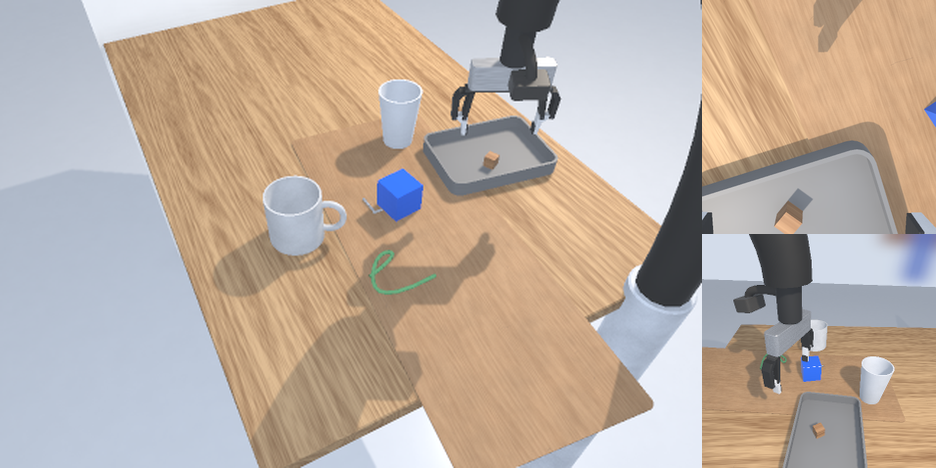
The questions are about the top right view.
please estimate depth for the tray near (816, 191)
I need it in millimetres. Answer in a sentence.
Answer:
The tray near (816, 191) appears at a camera distance of 264 millimetres.
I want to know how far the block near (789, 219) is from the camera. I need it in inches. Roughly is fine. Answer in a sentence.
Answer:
In this image, the depth of the block near (789, 219) is roughly 10 inches.
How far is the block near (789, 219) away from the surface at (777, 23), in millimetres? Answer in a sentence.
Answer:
The block near (789, 219) and the surface at (777, 23) sit about 186 millimetres from each other.
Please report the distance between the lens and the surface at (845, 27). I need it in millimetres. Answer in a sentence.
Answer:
Looking through the camera, the surface at (845, 27) is about 235 millimetres away.
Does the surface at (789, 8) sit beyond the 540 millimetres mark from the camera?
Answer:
no
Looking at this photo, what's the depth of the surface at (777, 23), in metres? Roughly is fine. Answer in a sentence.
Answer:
From the viewpoint of this photo, the surface at (777, 23) is 0.23 metres away.
